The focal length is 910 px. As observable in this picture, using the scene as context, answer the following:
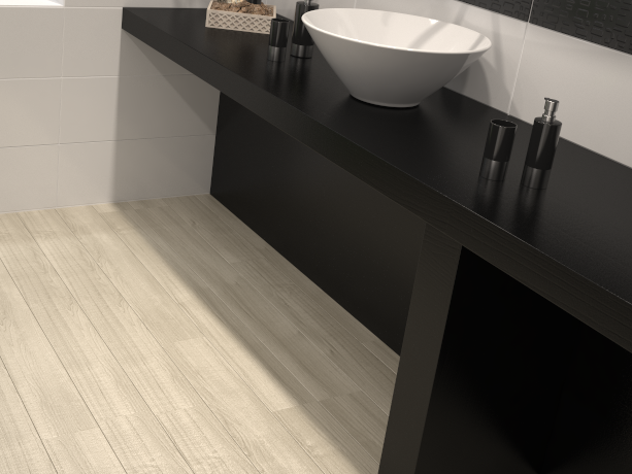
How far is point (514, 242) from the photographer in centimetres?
189

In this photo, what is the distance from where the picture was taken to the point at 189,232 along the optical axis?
12.2 feet

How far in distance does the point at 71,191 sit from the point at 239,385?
1410 millimetres

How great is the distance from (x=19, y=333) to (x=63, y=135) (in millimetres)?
1054

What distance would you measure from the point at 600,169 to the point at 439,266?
0.58 meters

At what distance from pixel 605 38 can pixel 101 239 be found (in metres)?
2.02

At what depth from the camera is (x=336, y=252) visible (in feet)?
10.8

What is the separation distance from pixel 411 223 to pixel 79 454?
4.02ft

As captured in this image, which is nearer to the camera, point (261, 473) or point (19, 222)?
point (261, 473)

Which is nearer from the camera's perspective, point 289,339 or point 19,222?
point 289,339

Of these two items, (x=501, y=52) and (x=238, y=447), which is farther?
(x=501, y=52)

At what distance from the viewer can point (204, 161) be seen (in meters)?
4.04

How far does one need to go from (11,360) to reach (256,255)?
1159mm

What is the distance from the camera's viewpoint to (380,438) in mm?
2637

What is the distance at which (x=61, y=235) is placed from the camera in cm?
353

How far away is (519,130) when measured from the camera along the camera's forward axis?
2623 mm

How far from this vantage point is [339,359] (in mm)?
2991

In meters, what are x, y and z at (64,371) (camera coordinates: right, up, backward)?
(-0.75, -0.40, -2.70)

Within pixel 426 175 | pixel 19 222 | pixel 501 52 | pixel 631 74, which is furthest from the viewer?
pixel 19 222

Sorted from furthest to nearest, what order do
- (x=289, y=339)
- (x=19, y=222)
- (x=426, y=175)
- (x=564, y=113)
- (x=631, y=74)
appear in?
(x=19, y=222) > (x=289, y=339) > (x=564, y=113) > (x=631, y=74) > (x=426, y=175)

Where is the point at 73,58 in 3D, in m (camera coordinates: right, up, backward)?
(-0.95, 0.70, -3.51)

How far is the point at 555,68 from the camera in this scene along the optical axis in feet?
8.51

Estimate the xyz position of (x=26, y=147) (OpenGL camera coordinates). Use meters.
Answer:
(-1.15, 0.35, -3.56)
